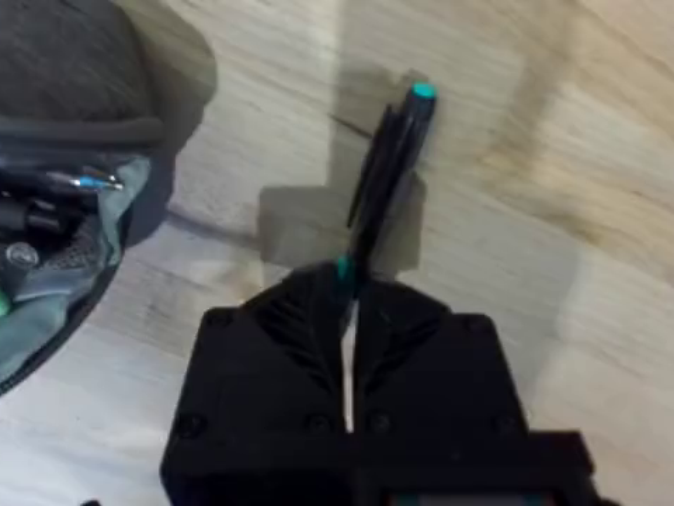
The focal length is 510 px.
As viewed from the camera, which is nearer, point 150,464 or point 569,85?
point 569,85

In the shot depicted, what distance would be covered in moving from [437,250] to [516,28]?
0.084 metres

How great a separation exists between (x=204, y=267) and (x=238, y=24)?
0.316 ft

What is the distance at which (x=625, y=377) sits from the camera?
0.238 m

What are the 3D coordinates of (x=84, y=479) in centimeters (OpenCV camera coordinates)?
(-14.7, 13.3, 30.4)

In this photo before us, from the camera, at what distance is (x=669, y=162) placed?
0.176 metres

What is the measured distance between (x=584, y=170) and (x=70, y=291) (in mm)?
176

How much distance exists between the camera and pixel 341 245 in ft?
0.661

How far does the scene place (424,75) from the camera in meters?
0.162

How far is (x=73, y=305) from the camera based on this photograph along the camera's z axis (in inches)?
6.24

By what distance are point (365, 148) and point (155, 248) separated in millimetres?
94

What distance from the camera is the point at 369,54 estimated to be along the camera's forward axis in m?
0.159

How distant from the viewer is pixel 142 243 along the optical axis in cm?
20.5

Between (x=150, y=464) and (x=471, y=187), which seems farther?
(x=150, y=464)

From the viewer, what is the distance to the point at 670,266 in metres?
0.201

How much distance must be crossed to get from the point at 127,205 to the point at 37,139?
0.043 meters

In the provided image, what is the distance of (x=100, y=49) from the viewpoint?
0.134m

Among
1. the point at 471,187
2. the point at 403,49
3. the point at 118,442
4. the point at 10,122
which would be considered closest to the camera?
the point at 10,122

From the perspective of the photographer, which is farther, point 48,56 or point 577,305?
point 577,305

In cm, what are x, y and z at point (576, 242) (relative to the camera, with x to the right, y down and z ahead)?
(9.2, -0.4, 19.7)

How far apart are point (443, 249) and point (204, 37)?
11.4 centimetres

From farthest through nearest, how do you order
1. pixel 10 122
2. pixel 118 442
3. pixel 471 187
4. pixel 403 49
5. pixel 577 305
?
pixel 118 442 > pixel 577 305 > pixel 471 187 > pixel 403 49 > pixel 10 122

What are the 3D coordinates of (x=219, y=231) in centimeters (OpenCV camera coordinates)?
(-4.6, -0.9, 20.0)
